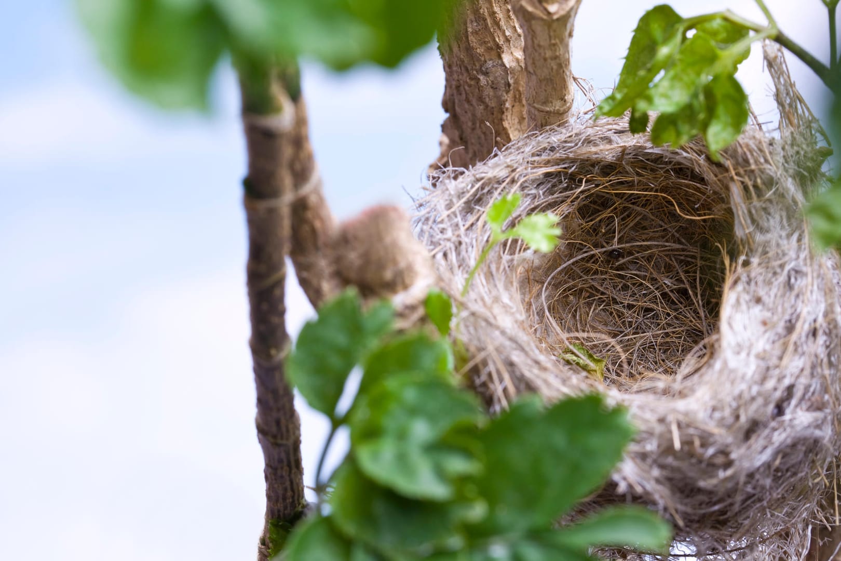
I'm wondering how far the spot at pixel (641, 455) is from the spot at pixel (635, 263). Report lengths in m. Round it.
About 0.10 metres.

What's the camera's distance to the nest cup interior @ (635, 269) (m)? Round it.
Roughly 0.25 metres from the viewpoint.

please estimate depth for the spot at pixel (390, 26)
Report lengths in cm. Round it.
Maybe 13 centimetres.

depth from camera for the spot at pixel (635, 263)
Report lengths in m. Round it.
0.25 metres or so.

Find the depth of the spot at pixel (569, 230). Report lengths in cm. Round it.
24 centimetres from the camera.

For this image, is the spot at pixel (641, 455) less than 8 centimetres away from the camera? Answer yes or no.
no

